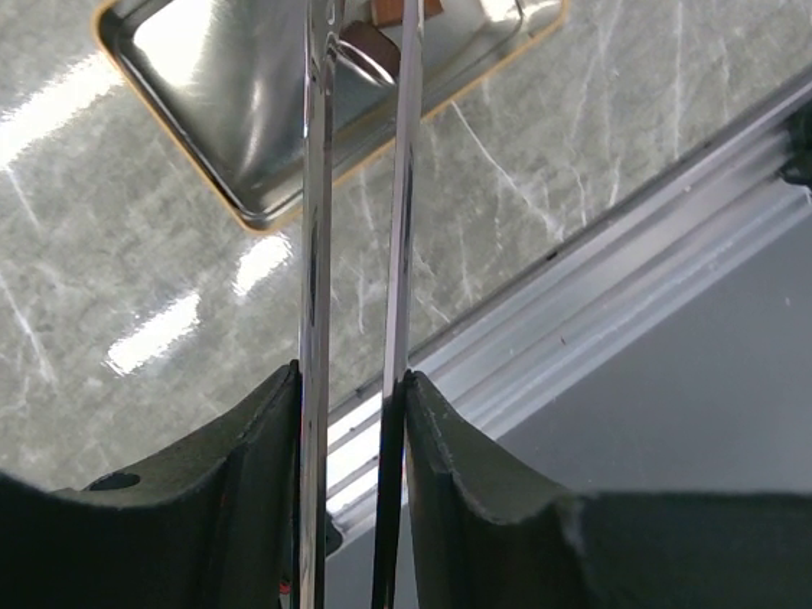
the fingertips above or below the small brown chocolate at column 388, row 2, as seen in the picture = below
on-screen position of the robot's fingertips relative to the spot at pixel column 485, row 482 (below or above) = above
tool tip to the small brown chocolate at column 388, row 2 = 215 mm
